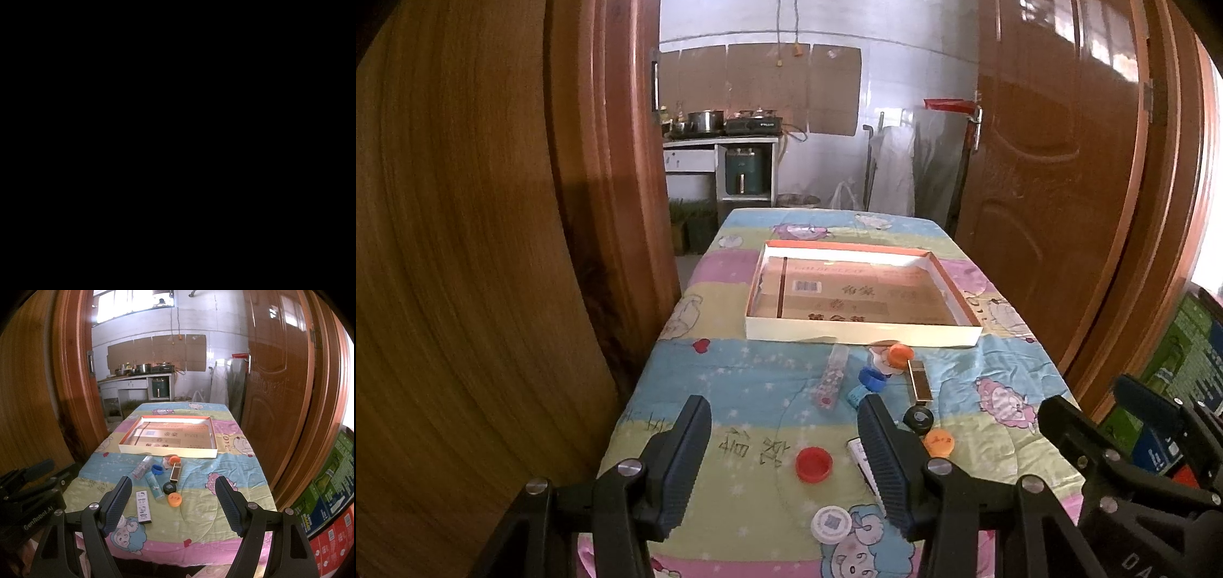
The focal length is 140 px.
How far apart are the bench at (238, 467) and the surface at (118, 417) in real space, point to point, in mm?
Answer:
Roughly 2186mm
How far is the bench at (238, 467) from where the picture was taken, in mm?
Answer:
Roughly 345mm
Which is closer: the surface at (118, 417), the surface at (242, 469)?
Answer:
The surface at (242, 469)
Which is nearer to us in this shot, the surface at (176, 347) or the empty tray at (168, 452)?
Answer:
The empty tray at (168, 452)
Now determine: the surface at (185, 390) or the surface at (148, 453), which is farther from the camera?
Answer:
The surface at (185, 390)
